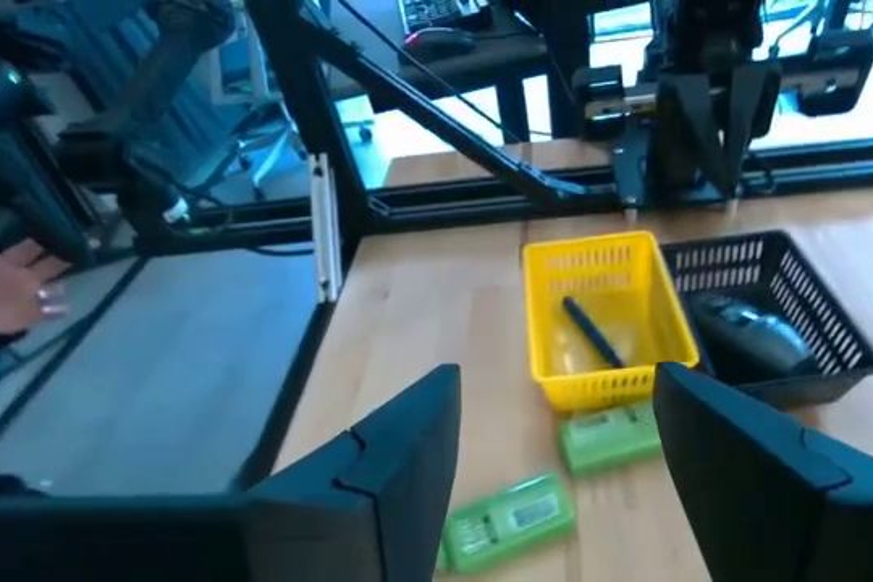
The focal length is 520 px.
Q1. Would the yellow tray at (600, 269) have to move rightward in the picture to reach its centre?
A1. No.

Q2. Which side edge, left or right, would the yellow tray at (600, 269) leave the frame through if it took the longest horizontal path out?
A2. Left.

